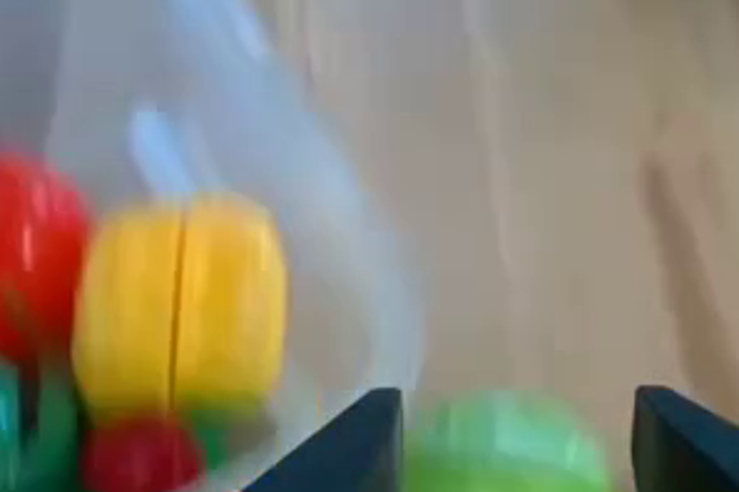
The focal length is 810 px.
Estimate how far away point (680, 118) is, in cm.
25.0
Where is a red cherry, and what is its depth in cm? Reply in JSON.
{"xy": [140, 458], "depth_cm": 16.3}
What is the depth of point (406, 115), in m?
0.252
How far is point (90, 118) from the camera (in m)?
0.254
